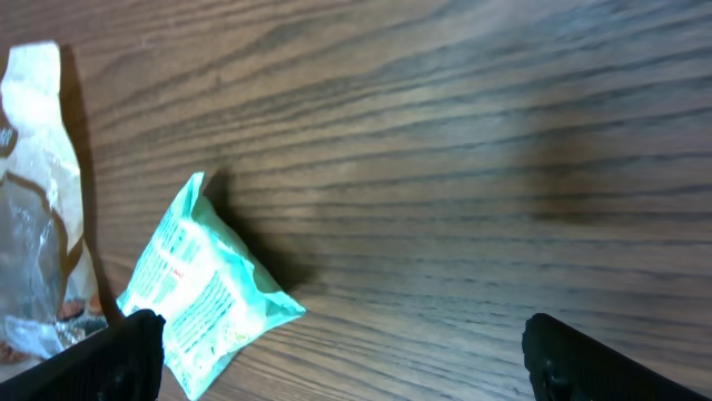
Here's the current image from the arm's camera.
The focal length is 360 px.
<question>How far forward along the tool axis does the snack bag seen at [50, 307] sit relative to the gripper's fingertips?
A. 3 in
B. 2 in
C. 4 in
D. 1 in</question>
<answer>C</answer>
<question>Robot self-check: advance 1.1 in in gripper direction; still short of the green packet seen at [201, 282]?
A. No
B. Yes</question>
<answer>B</answer>
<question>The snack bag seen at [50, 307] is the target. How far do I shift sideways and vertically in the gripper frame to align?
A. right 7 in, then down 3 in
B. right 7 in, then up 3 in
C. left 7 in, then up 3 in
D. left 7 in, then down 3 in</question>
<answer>D</answer>
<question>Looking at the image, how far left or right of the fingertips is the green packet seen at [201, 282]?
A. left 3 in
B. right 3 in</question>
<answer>A</answer>
